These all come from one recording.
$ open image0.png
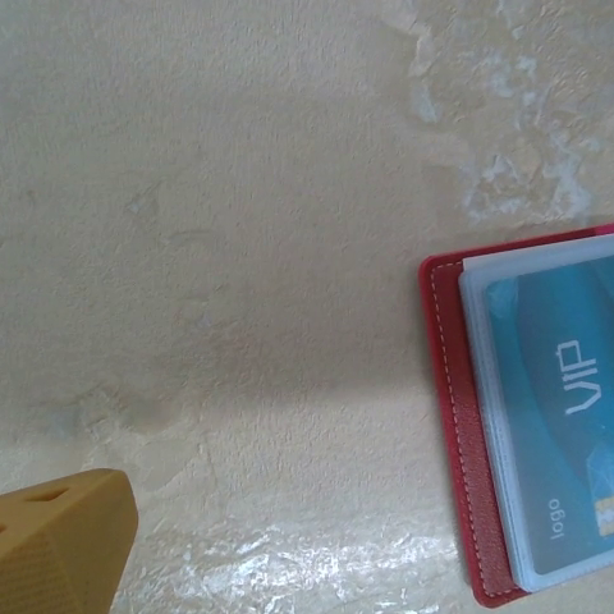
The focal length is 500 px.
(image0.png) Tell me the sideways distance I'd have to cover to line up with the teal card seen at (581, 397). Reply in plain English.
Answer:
59 mm right to line up with the teal card seen at (581, 397).
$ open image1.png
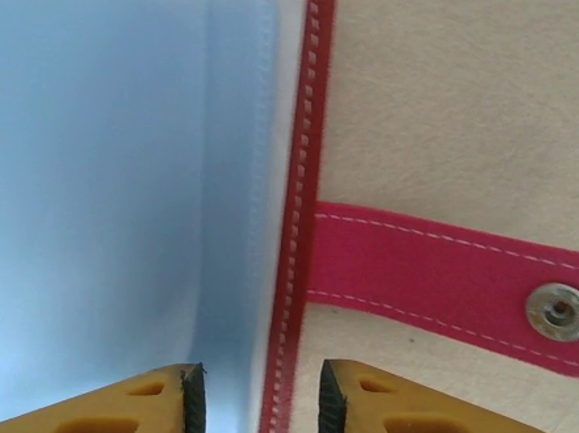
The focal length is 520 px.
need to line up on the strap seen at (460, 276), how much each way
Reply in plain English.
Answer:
Slide 40 mm right and 11 mm up.
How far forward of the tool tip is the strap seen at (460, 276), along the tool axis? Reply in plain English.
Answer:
20 mm.
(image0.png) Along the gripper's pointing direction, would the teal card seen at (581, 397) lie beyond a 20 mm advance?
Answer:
yes
